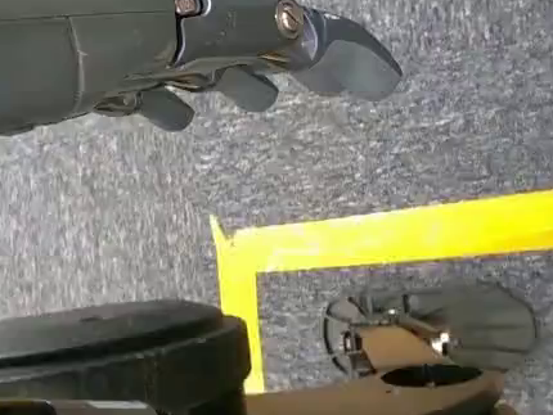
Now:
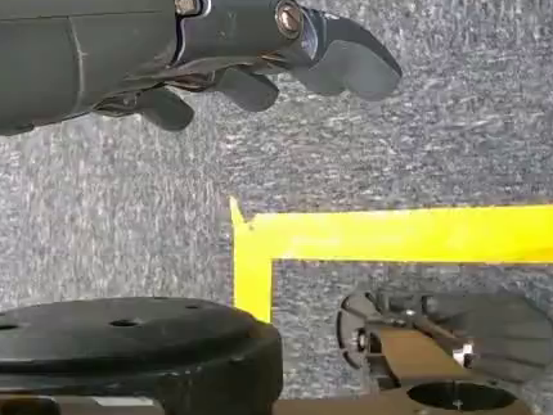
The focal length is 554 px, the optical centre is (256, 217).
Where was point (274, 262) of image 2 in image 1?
[258, 276]
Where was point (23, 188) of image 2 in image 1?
[6, 226]
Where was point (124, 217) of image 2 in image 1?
[107, 246]
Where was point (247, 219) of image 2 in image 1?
[228, 235]
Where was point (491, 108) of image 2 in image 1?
[452, 107]
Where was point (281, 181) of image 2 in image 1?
[258, 196]
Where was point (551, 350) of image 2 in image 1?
[531, 335]
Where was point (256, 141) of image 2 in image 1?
[231, 159]
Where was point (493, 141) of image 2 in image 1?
[456, 139]
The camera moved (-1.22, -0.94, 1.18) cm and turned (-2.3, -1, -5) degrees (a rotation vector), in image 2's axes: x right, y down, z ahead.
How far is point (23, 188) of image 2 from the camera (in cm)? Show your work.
Match in image 1: (6, 226)
Lens distortion: small
With the camera's turn undone = (6, 226) rotated by (2.3, 1, 5) degrees = (18, 183)
Parallax in x = 18 - 23 = -5 px, too small to triangulate
Estimated depth ≈ 91.8 cm
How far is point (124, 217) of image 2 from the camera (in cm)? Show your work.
Match in image 1: (107, 246)
Lens distortion: small
With the camera's turn undone = (107, 246) rotated by (2.3, 1, 5) degrees = (116, 211)
Parallax in x = 116 - 124 = -8 px, too small to triangulate
Estimated depth ≈ 79.6 cm
